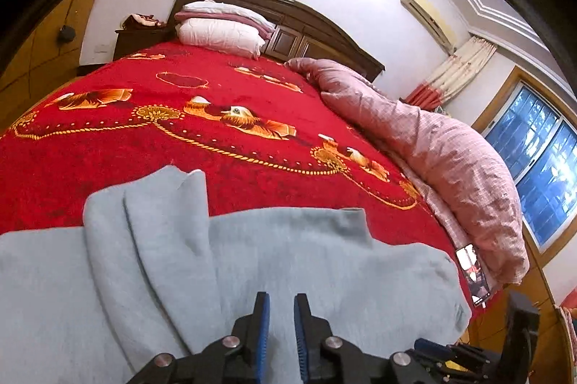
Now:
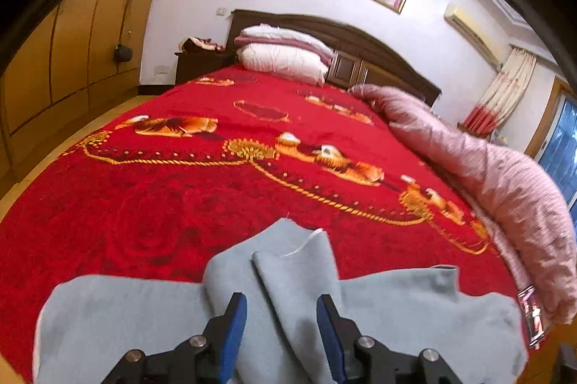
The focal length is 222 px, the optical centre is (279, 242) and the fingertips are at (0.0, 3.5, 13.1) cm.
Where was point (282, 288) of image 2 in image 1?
[146, 223]
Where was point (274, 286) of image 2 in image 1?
[138, 221]
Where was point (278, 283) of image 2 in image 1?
[142, 218]
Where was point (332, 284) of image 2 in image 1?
[201, 219]
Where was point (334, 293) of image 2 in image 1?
[201, 228]
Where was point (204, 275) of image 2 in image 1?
[83, 218]
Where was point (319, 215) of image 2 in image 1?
[210, 163]
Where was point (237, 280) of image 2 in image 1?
[108, 218]
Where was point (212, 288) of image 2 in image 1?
[87, 229]
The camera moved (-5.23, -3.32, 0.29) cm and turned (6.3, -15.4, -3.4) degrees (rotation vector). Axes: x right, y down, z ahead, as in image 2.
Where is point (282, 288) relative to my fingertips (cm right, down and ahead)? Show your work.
Same point in image 1: (146, 223)
Lens distortion: too large to triangulate
Estimated depth ≈ 14.4 cm
Right of the camera = (x − centre x) × depth ÷ focal length = (282 − 279) × 14.4 ÷ 222 = 0.2 cm
Down from the camera = (y − centre y) × depth ÷ focal length = (288 − 242) × 14.4 ÷ 222 = 3.0 cm
From the fingertips = (right, down, depth) − fingertips = (0.2, 3.0, 14.4) − (0.0, 3.5, 13.1) = (0.2, -0.5, 1.3) cm
If I closed now, would that point be between the fingertips? maybe
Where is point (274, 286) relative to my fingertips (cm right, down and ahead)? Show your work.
Same point in image 1: (138, 221)
Lens distortion: too large to triangulate
Estimated depth ≈ 14.3 cm
Right of the camera = (x − centre x) × depth ÷ focal length = (274 − 279) × 14.3 ÷ 222 = -0.3 cm
Down from the camera = (y − centre y) × depth ÷ focal length = (286 − 242) × 14.3 ÷ 222 = 2.8 cm
From the fingertips = (right, down, depth) − fingertips = (-0.3, 2.8, 14.3) − (0.0, 3.5, 13.1) = (-0.3, -0.7, 1.2) cm
If I closed now, would that point be between the fingertips? maybe
